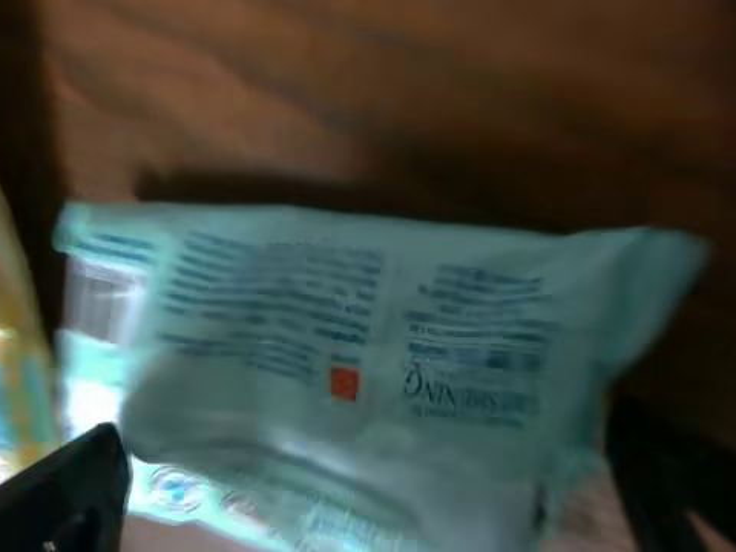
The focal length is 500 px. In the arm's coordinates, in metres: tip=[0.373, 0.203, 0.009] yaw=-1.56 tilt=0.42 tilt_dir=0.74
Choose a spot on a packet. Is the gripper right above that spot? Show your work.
Packet: at (371, 353)
Where the gripper would land: (350, 456)
Offset right in the image ~ 0.005 m
Offset up in the image ~ 0.022 m
Image right, in the arm's axes = (cos(yaw), sin(yaw)) = (cos(-1.56), sin(-1.56)) = (0.011, -1.000)
Image up, in the arm's axes = (-sin(yaw), cos(yaw)) = (1.000, 0.011)
Move = offset right * image right + offset up * image up = 0.005 * (0.011, -1.000) + 0.022 * (1.000, 0.011) = (0.022, -0.005) m
Target = tip + move = (0.373, 0.203) + (0.022, -0.005) = (0.395, 0.198) m
Length of the move = sqrt(0.022**2 + (-0.005)**2) = 0.023 m
Lined up (within 0.02 m)? 0.023 >= 0.02, so no
